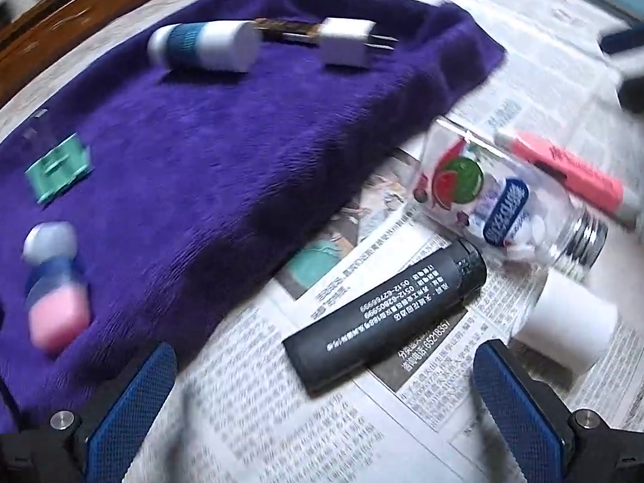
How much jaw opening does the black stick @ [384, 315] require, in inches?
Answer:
About 0.9 in, judging by the image.
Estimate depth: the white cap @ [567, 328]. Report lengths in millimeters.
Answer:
95 mm, roughly.
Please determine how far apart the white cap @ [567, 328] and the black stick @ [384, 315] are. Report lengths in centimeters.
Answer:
Roughly 6.3 cm.
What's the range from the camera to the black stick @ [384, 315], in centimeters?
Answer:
It's 11.9 cm away.
